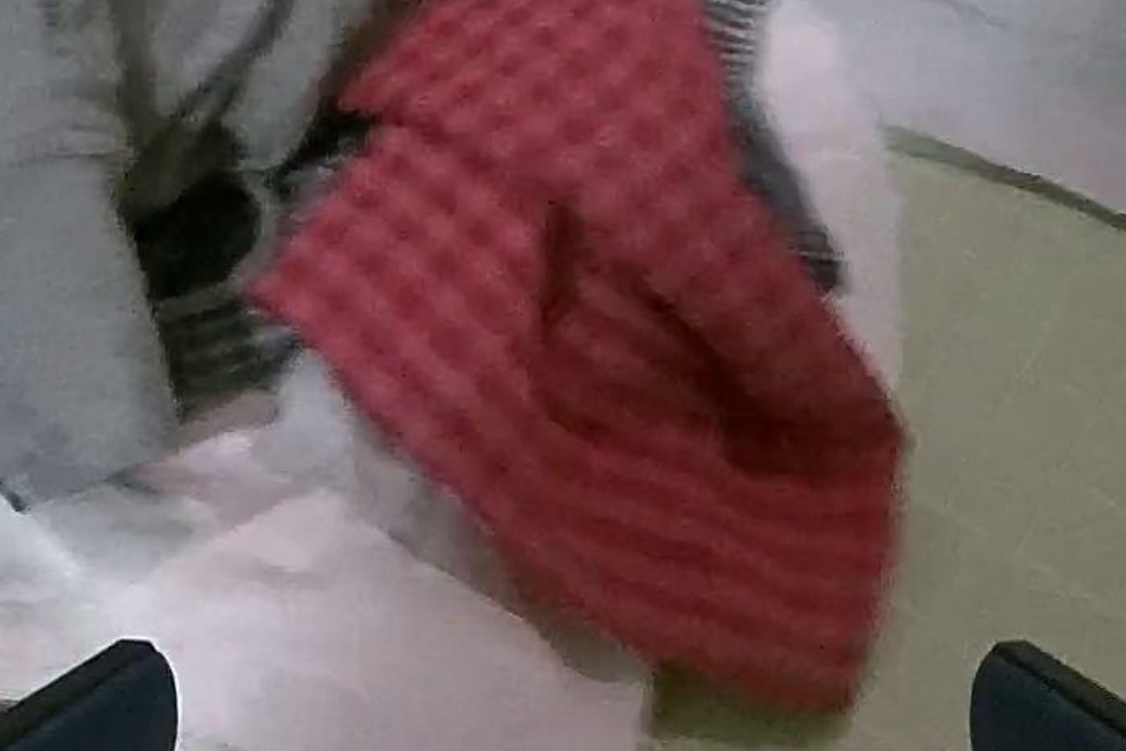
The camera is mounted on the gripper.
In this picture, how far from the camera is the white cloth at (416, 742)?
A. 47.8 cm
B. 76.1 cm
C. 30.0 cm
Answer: C. 30.0 cm
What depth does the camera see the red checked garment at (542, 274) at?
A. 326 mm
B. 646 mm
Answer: A. 326 mm
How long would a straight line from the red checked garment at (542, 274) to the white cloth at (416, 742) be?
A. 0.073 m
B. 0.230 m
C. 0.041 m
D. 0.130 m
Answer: D. 0.130 m
